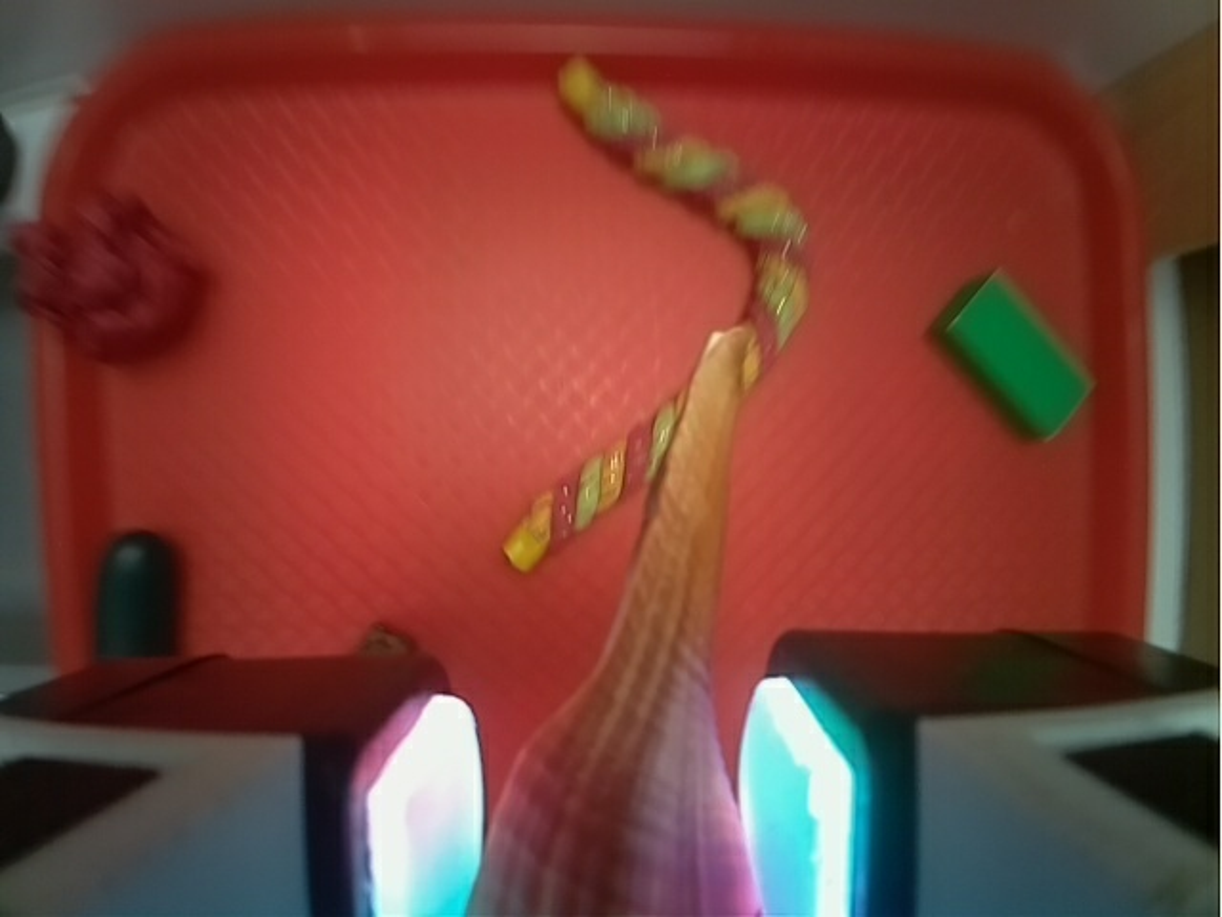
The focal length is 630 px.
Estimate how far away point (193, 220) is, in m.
0.212
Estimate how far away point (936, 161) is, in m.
0.240
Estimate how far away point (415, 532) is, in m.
0.224
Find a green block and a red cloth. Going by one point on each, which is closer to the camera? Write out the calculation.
Green block: at (990, 329), depth ~ 23.0 cm
Red cloth: at (111, 277), depth ~ 18.3 cm
Comparison: 18.3 < 23.0
Closer: red cloth
